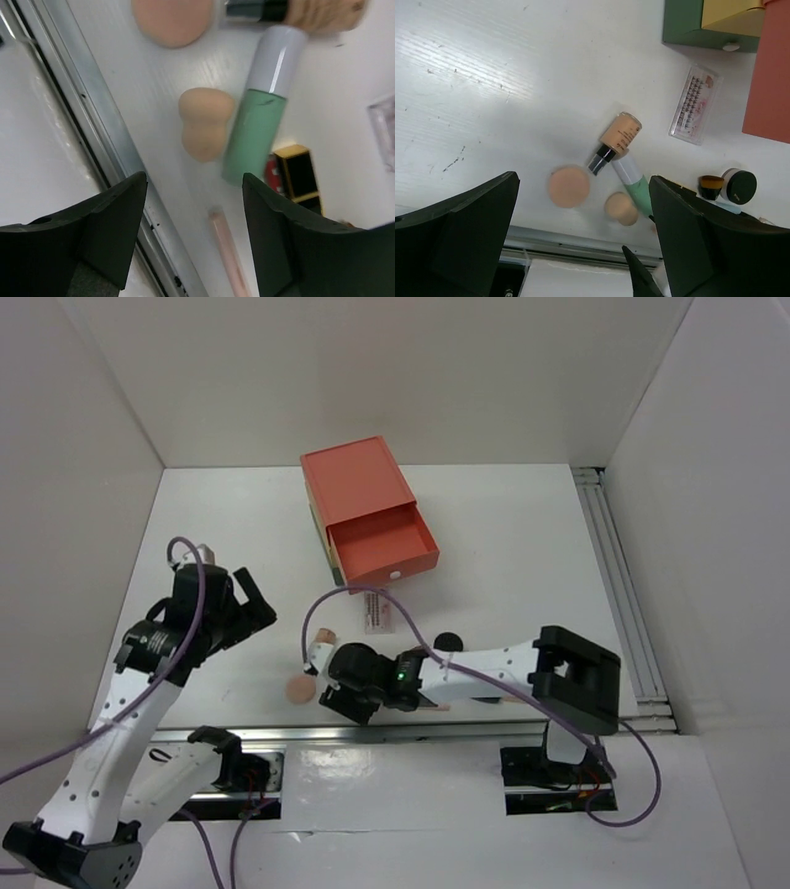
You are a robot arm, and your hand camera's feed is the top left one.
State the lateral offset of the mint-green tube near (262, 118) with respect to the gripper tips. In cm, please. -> From here, 4.8 centimetres right.
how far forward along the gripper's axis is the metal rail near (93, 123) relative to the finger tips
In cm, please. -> Close to 6.1 centimetres.
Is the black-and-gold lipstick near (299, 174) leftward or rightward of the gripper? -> Right, as far as I can tell.
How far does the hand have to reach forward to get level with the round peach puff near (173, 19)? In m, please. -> Still 0.106 metres.
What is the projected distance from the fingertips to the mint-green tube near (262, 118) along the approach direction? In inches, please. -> 1.8 inches more.
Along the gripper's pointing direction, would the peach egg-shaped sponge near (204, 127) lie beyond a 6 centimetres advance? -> Nope
